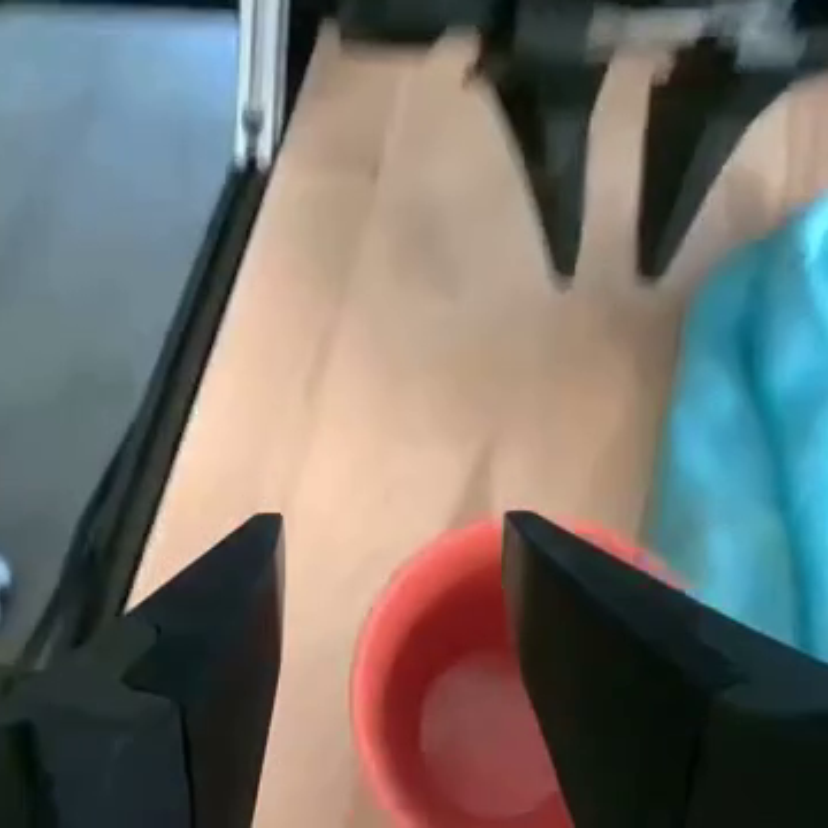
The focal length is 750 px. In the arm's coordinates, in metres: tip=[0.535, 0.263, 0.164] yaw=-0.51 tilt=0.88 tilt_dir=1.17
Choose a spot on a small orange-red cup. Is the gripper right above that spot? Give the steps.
Small orange-red cup: at (488, 688)
Going straight down, the gripper lands at: (421, 708)
Offset right in the picture ~ 0.023 m
Offset up in the picture ~ 0.007 m
Picture right, in the arm's axes = (cos(yaw), sin(yaw)) = (cos(-0.51), sin(-0.51)) = (0.873, -0.488)
Picture up, in the arm's axes = (-sin(yaw), cos(yaw)) = (0.488, 0.873)
Move = offset right * picture right + offset up * picture up = 0.023 * (0.873, -0.488) + 0.007 * (0.488, 0.873) = (0.023, -0.005) m
Goal = tip + move = (0.535, 0.263) + (0.023, -0.005) = (0.558, 0.258) m
Distance to move = sqrt(0.023**2 + (-0.005)**2) = 0.024 m
Lined up (within 0.02 m)? 0.024 >= 0.02, so no
